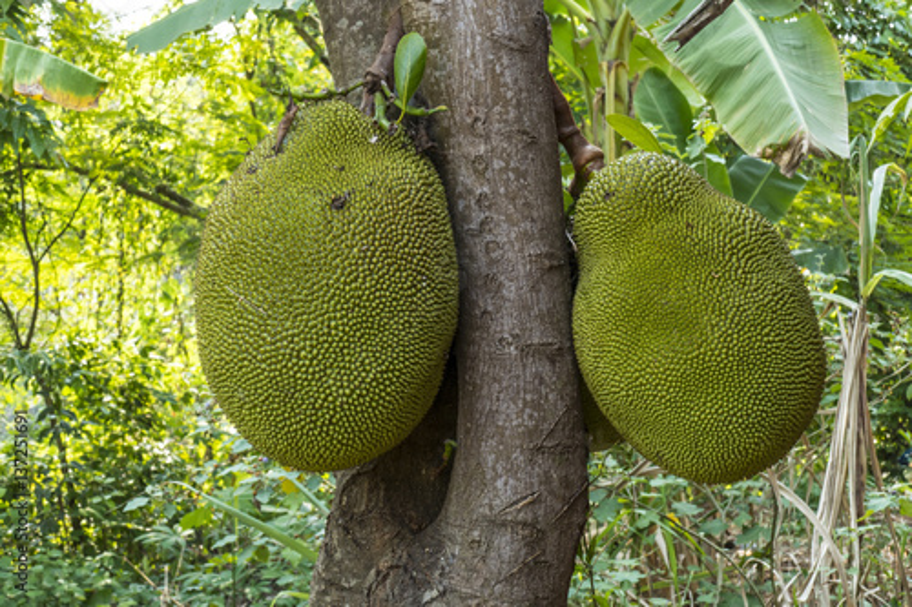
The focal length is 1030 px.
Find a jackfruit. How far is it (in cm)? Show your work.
Pixel: (327, 292)
Opposite edges: (312, 467), (342, 102)
Size in pixels = √((342 - 312)² + (467 - 102)²) = 366 px
Physical size ≈ 36.9 cm
Depth = focal length · physical size / size in pixels = 1030 · 36.9 / 366 = 103.8 cm
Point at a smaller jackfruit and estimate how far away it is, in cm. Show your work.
Pixel: (694, 321)
Opposite edges: (621, 161), (756, 471)
Size in pixels = √((756 - 621)² + (471 - 161)²) = 338 px
Physical size ≈ 35.8 cm
Depth = focal length · physical size / size in pixels = 1030 · 35.8 / 338 = 109.1 cm
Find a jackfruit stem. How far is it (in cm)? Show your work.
Pixel: (575, 143)
Opposite edges: (551, 77), (588, 181)
Size in pixels = √((588 - 551)² + (181 - 77)²) = 110 px
Physical size ≈ 13.1 cm
Depth = focal length · physical size / size in pixels = 1030 · 13.1 / 110 = 122.7 cm
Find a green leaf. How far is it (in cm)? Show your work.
Pixel: (259, 525)
Opposite edges: (172, 482), (316, 556)
Size in pixels = √((316 - 172)² + (556 - 482)²) = 162 px
Physical size ≈ 22.4 cm
Depth = focal length · physical size / size in pixels = 1030 · 22.4 / 162 = 142.4 cm
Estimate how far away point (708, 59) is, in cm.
143.5
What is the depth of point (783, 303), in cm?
108.8
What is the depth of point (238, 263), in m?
1.056
